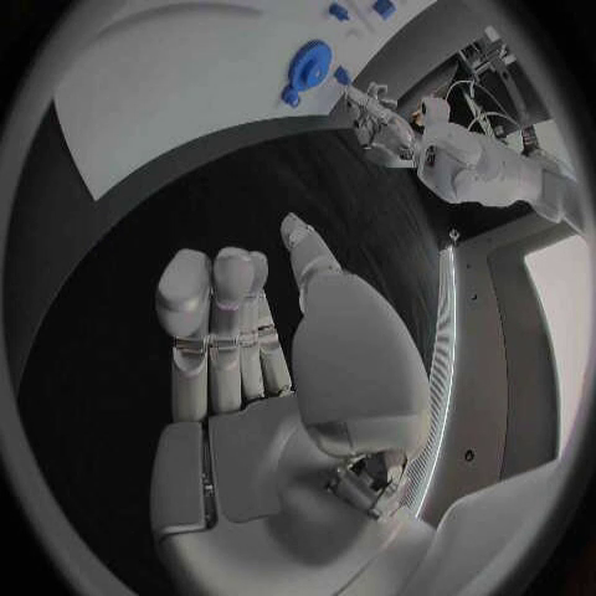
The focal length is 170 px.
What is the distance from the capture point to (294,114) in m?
0.22

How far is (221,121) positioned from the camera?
0.14m

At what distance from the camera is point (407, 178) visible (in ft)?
5.83
